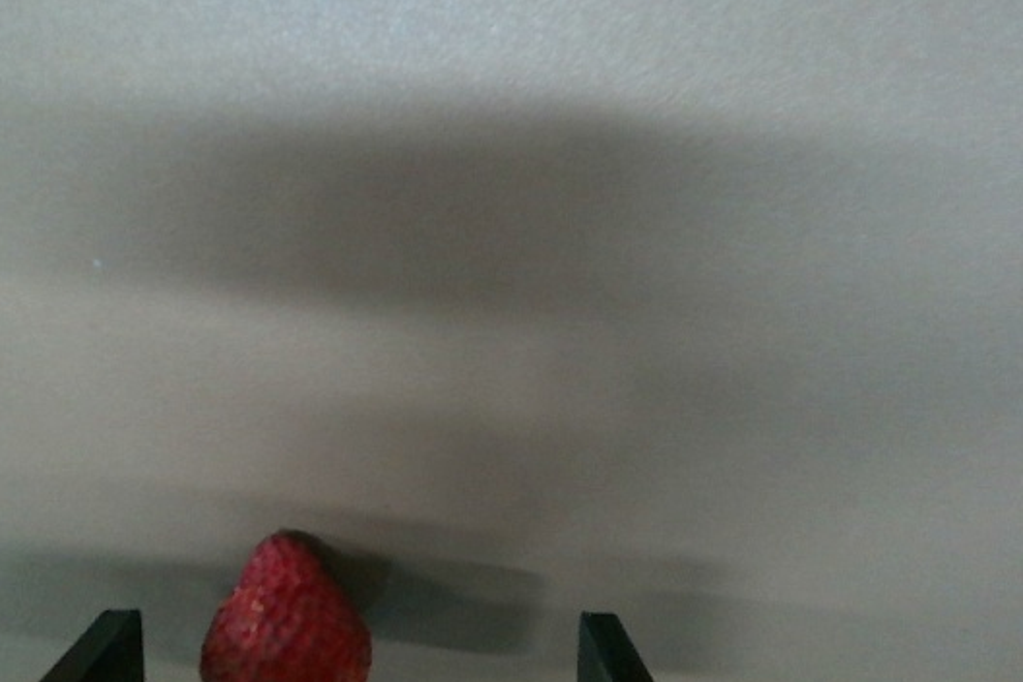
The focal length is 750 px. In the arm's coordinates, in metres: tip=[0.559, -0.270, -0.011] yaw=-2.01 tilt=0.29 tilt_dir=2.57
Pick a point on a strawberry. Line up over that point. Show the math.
Strawberry: at (289, 648)
Where the gripper would land: (361, 629)
Offset right in the picture ≈ -0.010 m
Offset up in the picture ≈ 0.019 m, ignoring height (the point only appears below the landing spot because of the viewpoint)
Picture right, in the arm's axes = (cos(yaw), sin(yaw)) = (cos(-2.01), sin(-2.01)) = (-0.425, -0.905)
Picture up, in the arm's axes = (-sin(yaw), cos(yaw)) = (0.905, -0.425)
Move = offset right · picture right + offset up · picture up = -0.010 · (-0.425, -0.905) + 0.019 · (0.905, -0.425) = (0.021, 0.001) m
Goal = tip + move = (0.559, -0.270) + (0.021, 0.001) = (0.580, -0.269) m
Length of the move = √(0.021² + 0.001²) = 0.021 m
Lined up before the move (within 0.02 m)? 0.021 ≥ 0.02, so no
